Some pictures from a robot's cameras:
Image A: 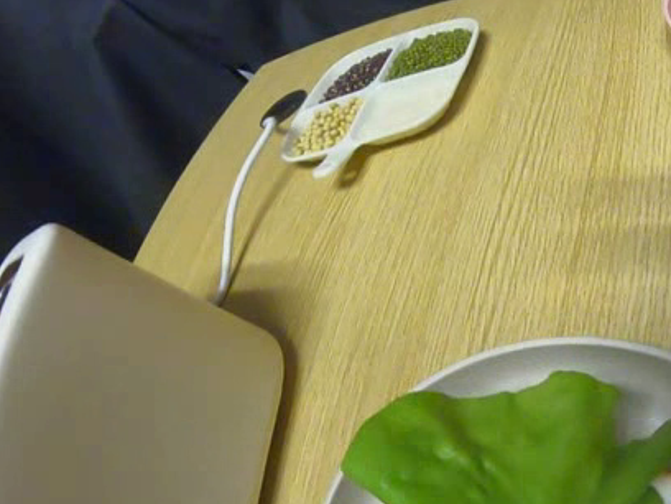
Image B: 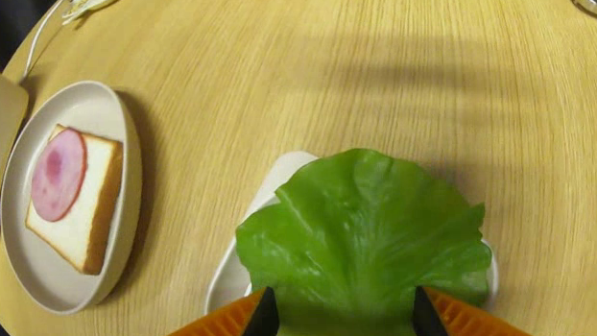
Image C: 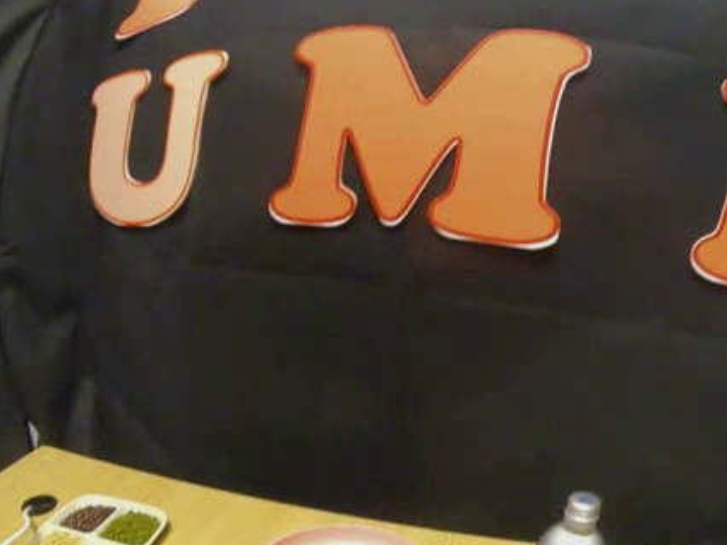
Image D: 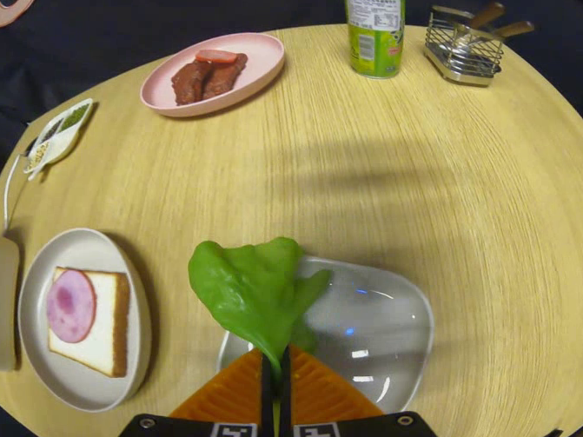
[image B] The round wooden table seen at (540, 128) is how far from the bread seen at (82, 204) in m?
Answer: 0.321 m
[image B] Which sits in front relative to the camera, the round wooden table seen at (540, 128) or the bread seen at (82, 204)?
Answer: The round wooden table
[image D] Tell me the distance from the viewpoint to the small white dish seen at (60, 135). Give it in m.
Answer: 0.356 m
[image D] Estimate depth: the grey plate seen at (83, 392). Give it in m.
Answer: 0.167 m
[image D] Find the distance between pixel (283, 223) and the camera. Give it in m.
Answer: 0.228 m
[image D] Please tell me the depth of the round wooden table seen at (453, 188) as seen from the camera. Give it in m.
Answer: 0.213 m
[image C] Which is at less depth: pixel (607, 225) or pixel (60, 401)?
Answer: Pixel (607, 225)
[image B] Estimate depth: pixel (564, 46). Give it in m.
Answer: 0.167 m
